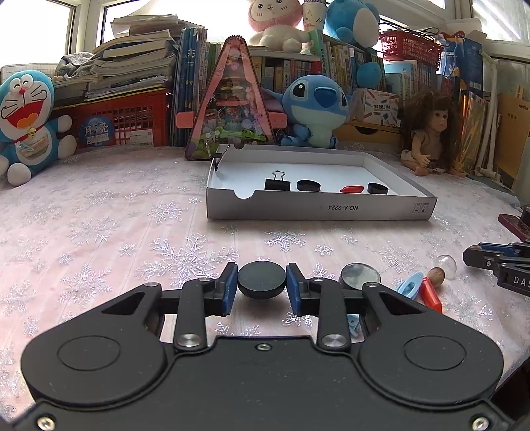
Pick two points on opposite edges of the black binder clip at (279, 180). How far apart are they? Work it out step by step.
Actual size ≈ 2.9 cm
Endpoints: (265, 180), (287, 181)
Apparent size = √((287 - 265)² + (181 - 180)²) = 22 px
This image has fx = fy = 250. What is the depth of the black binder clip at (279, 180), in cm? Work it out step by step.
Depth = focal length · actual size / apparent size = 250 · 2.9 / 22 = 33.0 cm
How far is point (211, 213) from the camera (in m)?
0.253
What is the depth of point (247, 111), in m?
0.459
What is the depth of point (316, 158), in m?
0.471
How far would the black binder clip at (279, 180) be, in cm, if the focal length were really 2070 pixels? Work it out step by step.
Depth = focal length · actual size / apparent size = 2070 · 2.9 / 22 = 272.9 cm
